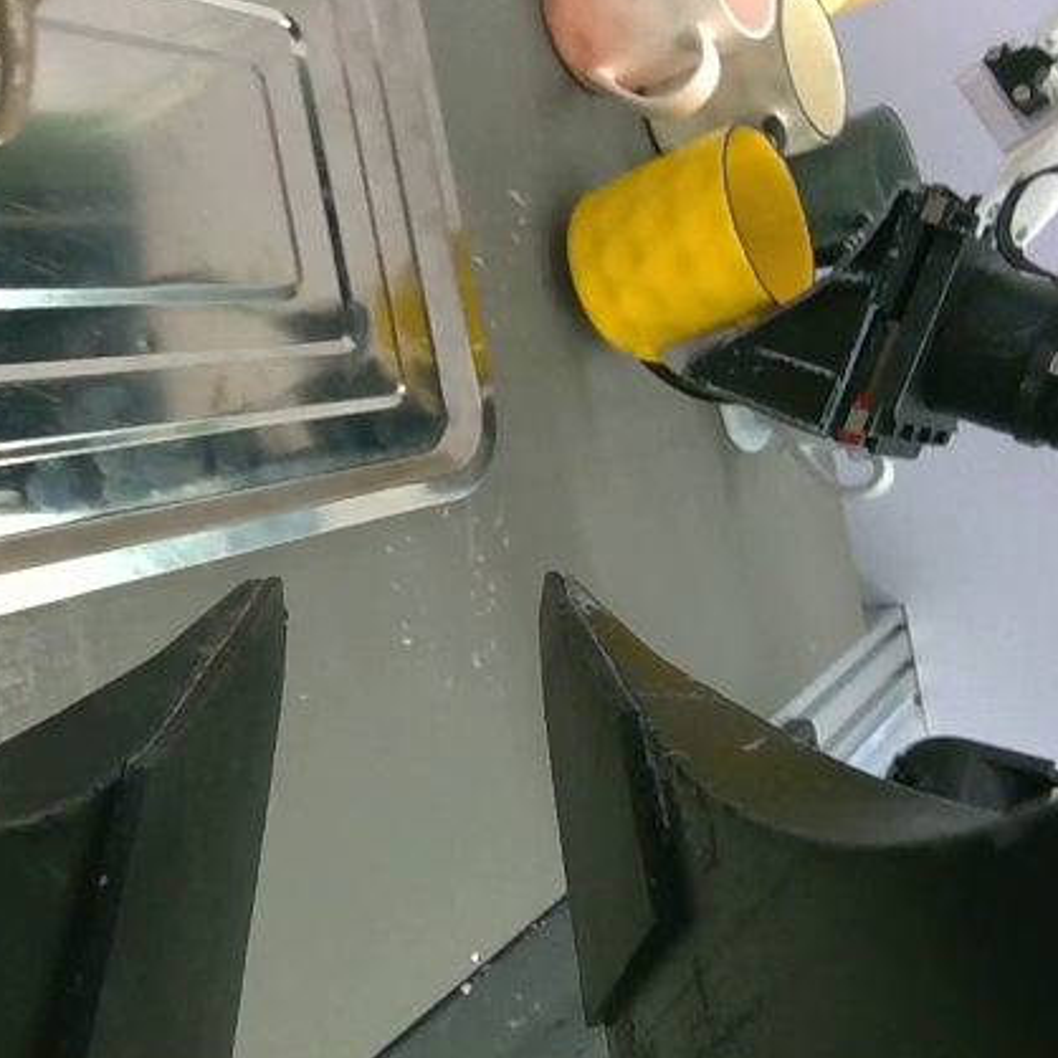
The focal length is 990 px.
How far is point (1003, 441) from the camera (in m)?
0.685
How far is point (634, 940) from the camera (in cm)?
8.6
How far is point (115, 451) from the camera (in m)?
0.302
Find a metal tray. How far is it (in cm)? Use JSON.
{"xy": [155, 332], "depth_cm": 31.7}
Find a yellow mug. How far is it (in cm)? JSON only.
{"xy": [689, 246], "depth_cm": 41.9}
